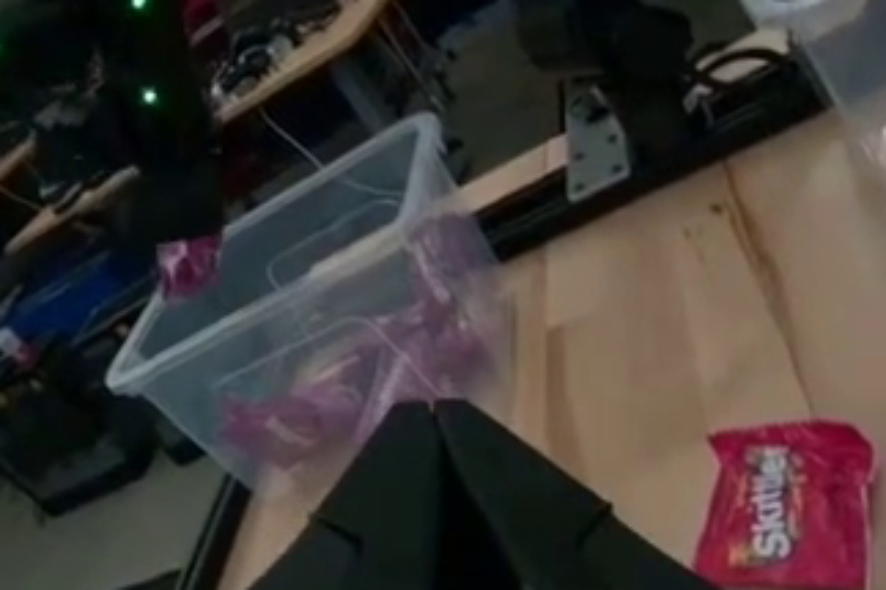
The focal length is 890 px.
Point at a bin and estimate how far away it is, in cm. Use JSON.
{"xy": [346, 319], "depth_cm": 54.2}
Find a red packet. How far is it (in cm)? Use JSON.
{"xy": [785, 525], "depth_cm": 36.3}
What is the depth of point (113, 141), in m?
0.544
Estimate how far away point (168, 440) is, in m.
2.902
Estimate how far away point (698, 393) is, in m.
0.468
